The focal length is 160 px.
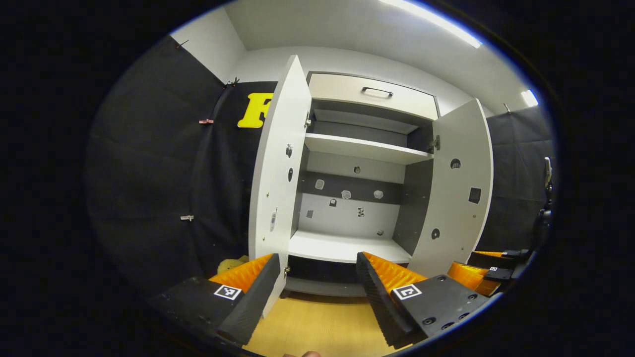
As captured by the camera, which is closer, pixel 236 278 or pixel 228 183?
pixel 236 278

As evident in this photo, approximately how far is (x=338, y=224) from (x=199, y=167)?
870 millimetres

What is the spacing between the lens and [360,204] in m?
0.710

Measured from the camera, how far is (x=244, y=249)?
0.749m

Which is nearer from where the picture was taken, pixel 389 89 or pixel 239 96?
pixel 389 89

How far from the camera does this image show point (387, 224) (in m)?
0.691

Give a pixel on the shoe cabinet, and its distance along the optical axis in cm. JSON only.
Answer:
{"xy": [357, 163], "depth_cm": 72.0}

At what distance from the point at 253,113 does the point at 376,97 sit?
67.8cm

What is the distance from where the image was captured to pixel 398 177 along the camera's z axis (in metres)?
0.693

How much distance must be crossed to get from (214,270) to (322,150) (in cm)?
114.9

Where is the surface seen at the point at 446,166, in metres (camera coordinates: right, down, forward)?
(0.404, -0.049, 0.369)

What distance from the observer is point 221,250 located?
2.522ft

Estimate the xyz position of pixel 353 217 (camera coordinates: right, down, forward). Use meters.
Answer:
(0.176, 0.197, 0.709)

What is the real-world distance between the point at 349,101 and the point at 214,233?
103.2cm

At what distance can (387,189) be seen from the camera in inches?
27.47

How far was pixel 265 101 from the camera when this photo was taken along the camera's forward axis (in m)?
0.802

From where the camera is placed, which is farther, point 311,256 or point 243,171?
point 243,171

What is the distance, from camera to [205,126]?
2.560 ft
